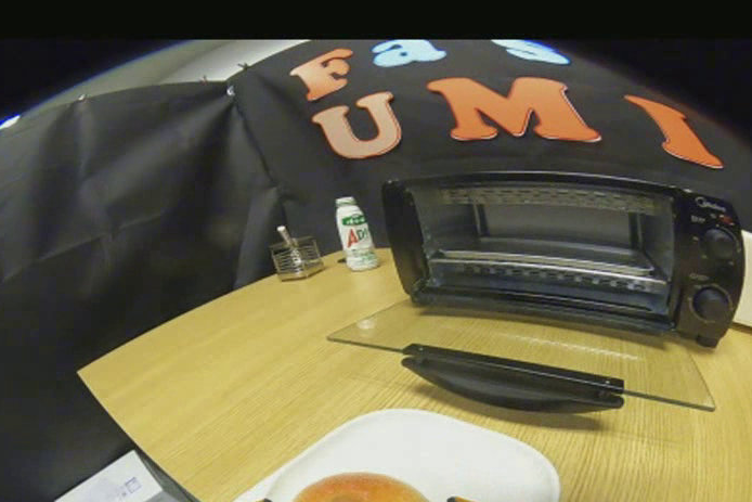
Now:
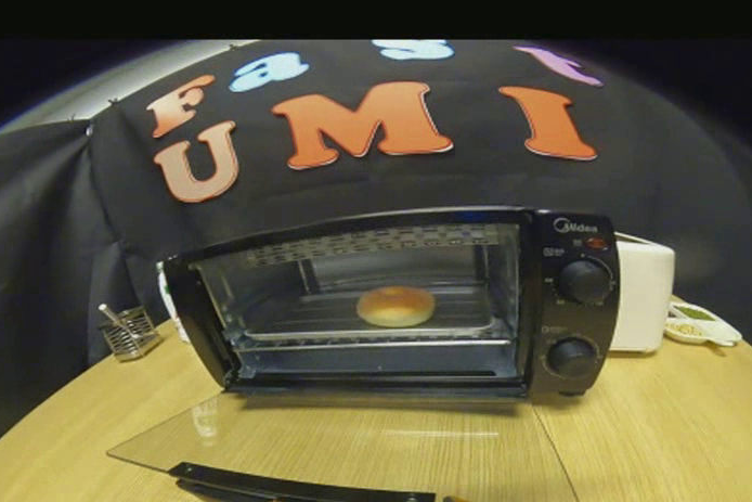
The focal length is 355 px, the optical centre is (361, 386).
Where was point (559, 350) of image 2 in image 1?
[702, 294]
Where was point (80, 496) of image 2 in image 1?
[239, 375]
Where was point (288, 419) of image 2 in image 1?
[468, 327]
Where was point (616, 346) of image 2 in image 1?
[740, 316]
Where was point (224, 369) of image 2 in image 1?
[416, 277]
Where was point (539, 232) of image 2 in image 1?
[686, 204]
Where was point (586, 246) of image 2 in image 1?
[719, 220]
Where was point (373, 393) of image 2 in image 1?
[549, 311]
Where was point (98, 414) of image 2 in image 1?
[260, 319]
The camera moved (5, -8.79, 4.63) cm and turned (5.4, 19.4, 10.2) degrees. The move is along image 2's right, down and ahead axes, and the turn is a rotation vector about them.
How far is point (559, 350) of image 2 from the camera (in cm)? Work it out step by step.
Same point in image 1: (702, 294)
Lens distortion: too large to triangulate
Estimated depth ≈ 26.5 cm
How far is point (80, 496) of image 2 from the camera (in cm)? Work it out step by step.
Same point in image 1: (239, 375)
Lens distortion: too large to triangulate
Estimated depth ≈ 29.9 cm
